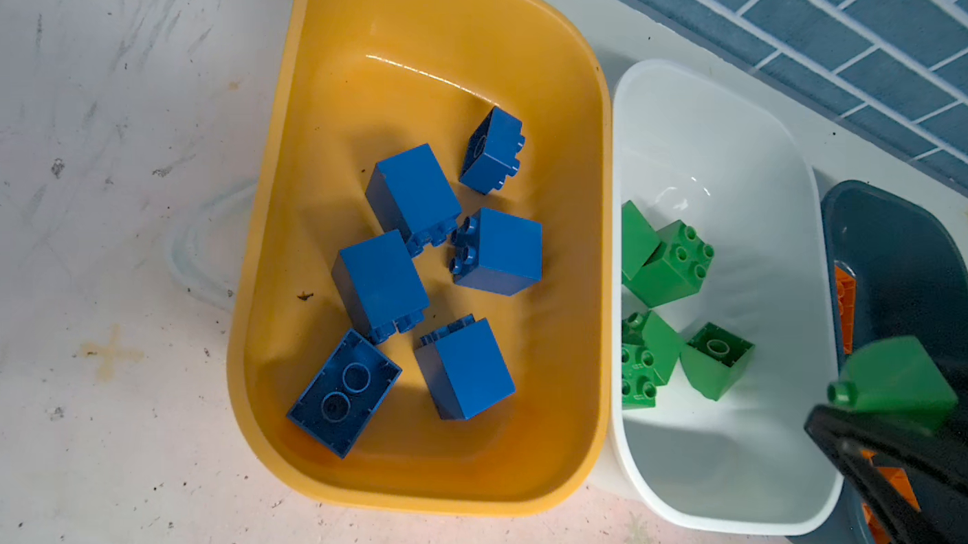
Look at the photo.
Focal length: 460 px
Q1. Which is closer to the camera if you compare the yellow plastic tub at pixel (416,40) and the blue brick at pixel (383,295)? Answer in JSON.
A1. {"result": "blue brick"}

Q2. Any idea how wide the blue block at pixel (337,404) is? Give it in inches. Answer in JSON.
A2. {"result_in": 1.2}

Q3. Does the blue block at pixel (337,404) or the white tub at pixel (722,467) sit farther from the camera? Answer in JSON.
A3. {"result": "white tub"}

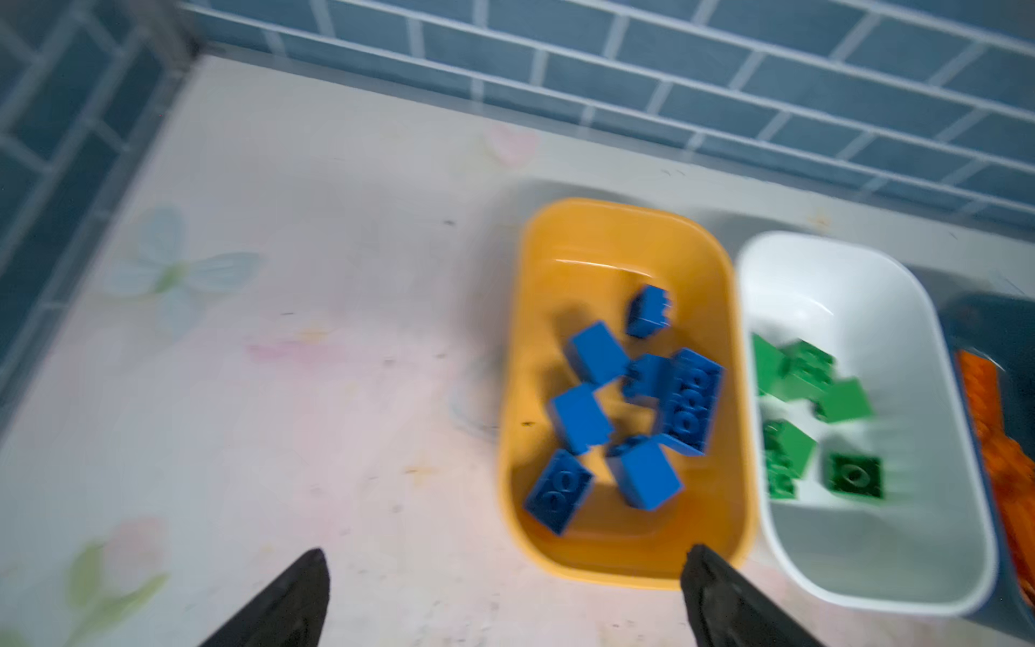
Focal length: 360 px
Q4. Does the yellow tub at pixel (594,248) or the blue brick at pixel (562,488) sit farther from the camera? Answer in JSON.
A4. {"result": "yellow tub"}

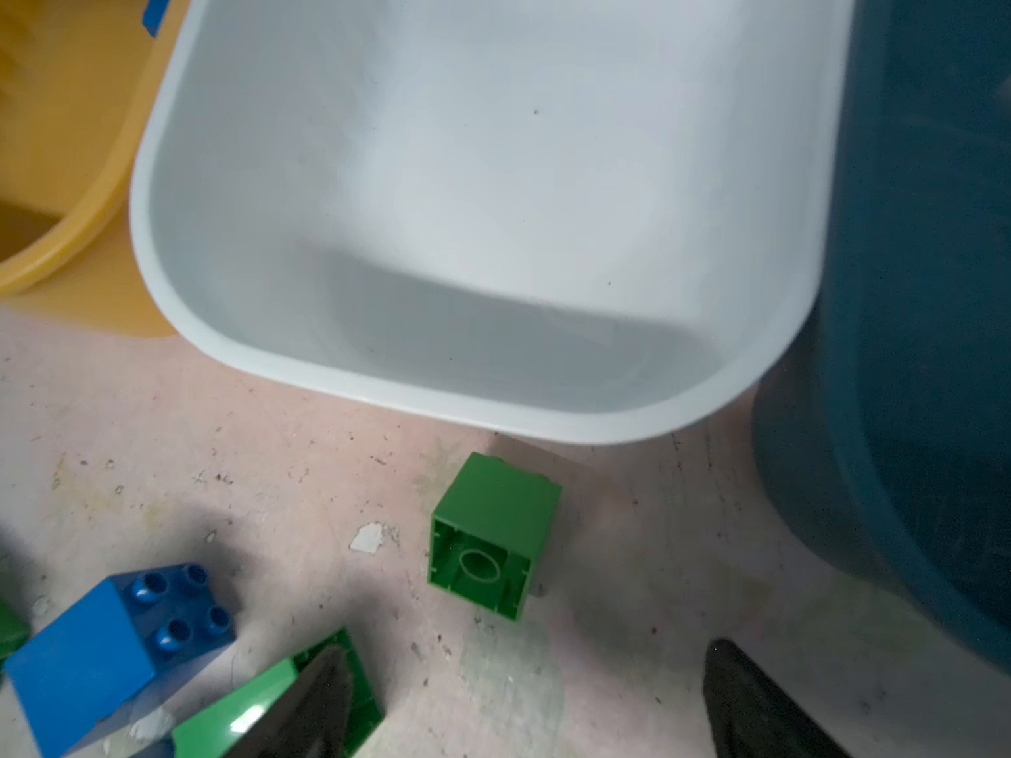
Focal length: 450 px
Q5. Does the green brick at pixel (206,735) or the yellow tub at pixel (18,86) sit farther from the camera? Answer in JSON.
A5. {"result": "yellow tub"}

